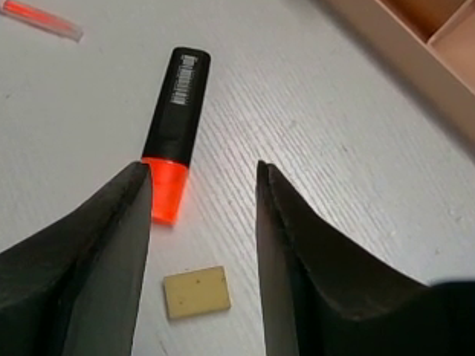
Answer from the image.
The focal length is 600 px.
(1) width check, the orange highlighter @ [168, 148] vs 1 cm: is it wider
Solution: Yes.
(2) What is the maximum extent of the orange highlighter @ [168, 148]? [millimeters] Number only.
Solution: 103
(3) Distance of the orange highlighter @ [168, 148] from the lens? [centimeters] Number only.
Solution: 33.4
